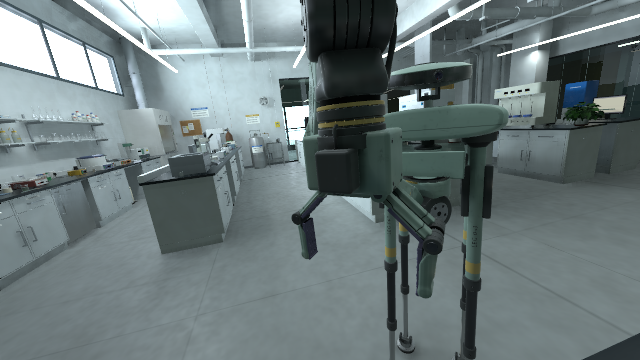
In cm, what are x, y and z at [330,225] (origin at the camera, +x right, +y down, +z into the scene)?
(13.4, 58.0, 297.6)

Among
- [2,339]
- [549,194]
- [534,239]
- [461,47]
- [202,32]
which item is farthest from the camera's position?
[461,47]

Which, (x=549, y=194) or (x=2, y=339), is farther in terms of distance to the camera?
(x=549, y=194)

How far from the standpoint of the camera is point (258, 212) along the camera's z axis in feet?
12.178

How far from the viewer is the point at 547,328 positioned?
134.1cm

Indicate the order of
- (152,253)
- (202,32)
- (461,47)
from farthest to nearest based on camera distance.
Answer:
1. (461,47)
2. (202,32)
3. (152,253)

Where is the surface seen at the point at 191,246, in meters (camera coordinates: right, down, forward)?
(-1.504, 0.778, 2.733)

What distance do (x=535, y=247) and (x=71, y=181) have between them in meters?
5.523

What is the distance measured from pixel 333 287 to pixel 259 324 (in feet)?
1.961

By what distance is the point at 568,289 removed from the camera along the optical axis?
1599 mm

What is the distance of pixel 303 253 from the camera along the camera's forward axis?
28.3 cm

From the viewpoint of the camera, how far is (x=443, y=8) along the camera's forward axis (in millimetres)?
5244

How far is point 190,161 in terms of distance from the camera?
2608mm

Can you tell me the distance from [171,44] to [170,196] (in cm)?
671.5

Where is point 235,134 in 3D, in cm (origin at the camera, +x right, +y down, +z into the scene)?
(-287.0, -154.5, 792.9)

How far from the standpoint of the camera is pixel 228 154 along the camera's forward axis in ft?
15.511

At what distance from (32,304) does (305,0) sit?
331.8cm

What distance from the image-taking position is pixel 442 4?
5.085 m

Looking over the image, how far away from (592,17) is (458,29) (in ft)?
10.908

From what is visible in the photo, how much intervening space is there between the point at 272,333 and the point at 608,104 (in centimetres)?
621.4

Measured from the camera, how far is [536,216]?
266.3 cm

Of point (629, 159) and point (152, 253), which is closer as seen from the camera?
point (152, 253)

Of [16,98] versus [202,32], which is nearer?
[16,98]
